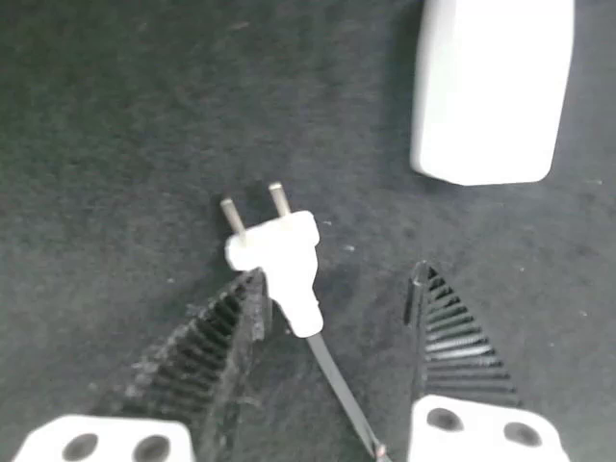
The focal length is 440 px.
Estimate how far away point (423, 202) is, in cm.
13.4
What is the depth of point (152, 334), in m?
0.120
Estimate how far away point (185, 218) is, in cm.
11.2
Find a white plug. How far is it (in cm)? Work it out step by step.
Position in the image: (279, 245)
Edges: (229, 265), (315, 258)
Span in pixels = √((315 − 229)² + (265 − 258)²) = 86 px
Physical span ≈ 2.4 cm
Distance = focal length × physical span / span in pixels = 440 × 2.4 / 86 = 12.3 cm
